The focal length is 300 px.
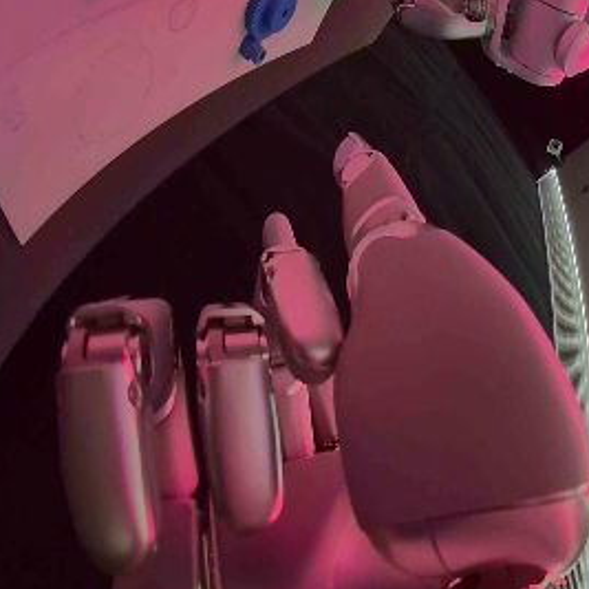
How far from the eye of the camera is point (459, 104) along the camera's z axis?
5.335 feet

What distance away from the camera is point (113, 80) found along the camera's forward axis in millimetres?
156

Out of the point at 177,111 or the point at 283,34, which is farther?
the point at 283,34

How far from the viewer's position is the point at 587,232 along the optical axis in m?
1.285

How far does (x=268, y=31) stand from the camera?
0.780 feet

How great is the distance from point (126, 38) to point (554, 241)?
7.935ft

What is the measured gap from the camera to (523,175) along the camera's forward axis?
1.899 metres

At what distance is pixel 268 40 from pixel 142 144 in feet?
0.520

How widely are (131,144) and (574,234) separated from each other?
235.5 centimetres

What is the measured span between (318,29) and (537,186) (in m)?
2.800

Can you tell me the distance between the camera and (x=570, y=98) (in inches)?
61.42

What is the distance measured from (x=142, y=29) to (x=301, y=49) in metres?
0.302

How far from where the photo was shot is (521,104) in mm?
1831

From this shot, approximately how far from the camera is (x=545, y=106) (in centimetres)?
171.9

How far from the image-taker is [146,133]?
0.736 feet

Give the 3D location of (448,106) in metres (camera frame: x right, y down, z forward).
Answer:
(0.921, -0.941, 1.513)

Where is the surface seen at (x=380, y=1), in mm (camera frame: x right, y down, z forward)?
(147, -468, 457)

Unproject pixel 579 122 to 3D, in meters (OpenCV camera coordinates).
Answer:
(2.423, -1.223, 1.600)

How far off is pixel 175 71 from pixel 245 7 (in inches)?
2.97
